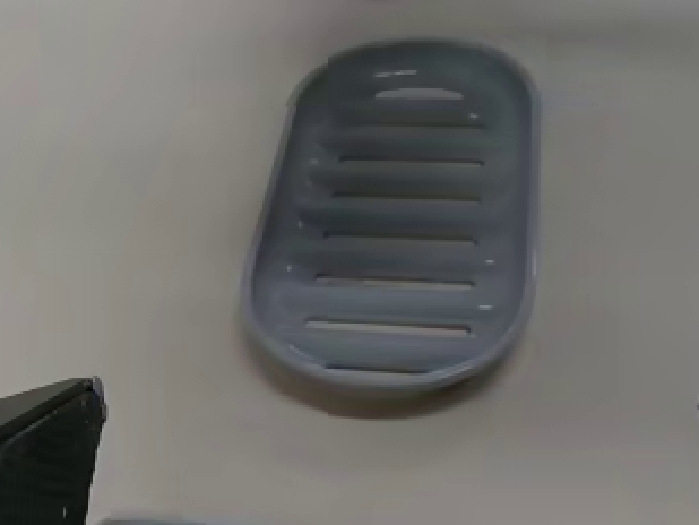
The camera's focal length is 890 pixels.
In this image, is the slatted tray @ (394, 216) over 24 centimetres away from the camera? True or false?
False.

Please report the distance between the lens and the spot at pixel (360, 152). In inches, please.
7.9 inches.

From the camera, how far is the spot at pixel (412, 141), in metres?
0.200 metres.

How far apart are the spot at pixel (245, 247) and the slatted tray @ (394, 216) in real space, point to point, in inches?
1.4 inches.

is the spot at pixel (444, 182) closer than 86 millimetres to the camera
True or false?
False.

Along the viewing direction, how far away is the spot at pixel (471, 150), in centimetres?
19.7 centimetres.

